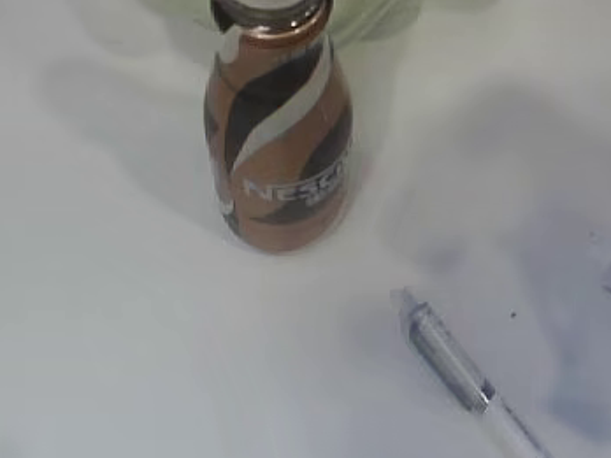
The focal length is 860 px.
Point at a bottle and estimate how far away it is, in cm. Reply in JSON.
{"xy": [276, 100], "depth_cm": 28.8}
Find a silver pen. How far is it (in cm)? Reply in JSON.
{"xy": [424, 329], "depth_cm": 37.1}
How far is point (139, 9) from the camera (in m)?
0.430
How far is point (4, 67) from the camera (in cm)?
41.9
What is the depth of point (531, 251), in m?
0.391
